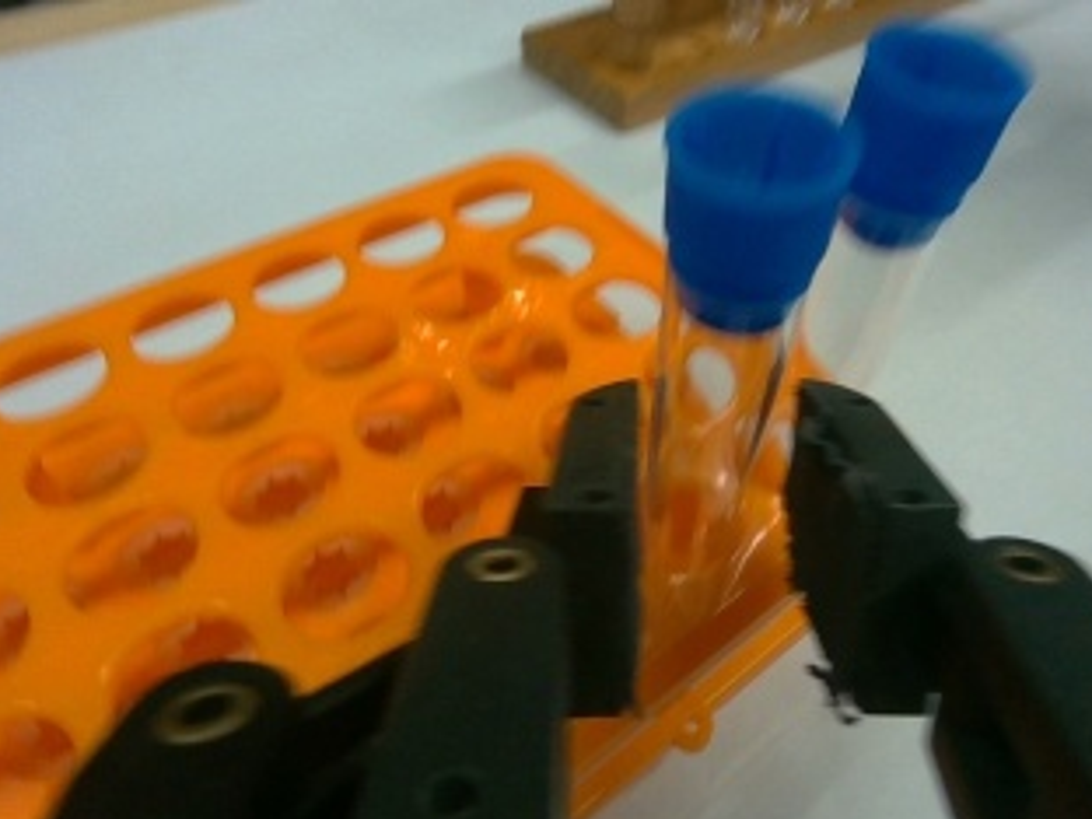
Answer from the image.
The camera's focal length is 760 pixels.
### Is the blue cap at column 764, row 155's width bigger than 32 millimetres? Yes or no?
no

